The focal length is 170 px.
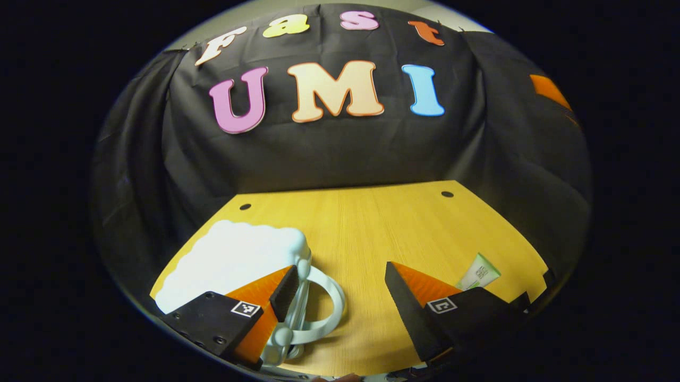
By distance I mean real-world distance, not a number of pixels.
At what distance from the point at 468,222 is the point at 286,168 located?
2.342 ft

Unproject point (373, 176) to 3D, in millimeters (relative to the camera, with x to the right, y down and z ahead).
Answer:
(144, -82, 707)

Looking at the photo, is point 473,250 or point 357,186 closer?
point 473,250

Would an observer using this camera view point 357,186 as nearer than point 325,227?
No

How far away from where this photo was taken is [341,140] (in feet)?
2.053

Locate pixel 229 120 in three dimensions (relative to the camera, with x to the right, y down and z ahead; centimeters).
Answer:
(-45.2, -34.2, 53.5)

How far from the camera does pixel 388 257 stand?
34.6 cm

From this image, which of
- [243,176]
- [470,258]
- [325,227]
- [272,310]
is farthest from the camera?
[243,176]

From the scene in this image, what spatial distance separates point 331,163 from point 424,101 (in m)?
0.493

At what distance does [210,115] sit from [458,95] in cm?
110.5

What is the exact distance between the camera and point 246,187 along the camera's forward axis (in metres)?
0.719

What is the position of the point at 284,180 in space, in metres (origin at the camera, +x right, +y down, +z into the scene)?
(-0.238, -0.066, 0.710)

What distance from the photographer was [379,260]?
339 mm

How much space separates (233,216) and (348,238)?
44.8 centimetres

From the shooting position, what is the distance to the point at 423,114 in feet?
1.830

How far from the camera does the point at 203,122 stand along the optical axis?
51.2 centimetres

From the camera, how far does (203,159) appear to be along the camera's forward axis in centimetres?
60.9

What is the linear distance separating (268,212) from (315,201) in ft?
0.604

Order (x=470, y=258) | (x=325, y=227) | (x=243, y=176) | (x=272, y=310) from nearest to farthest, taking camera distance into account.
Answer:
(x=272, y=310)
(x=470, y=258)
(x=325, y=227)
(x=243, y=176)

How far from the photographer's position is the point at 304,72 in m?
0.468

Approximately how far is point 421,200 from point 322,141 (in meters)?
0.448

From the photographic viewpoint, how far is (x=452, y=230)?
389mm
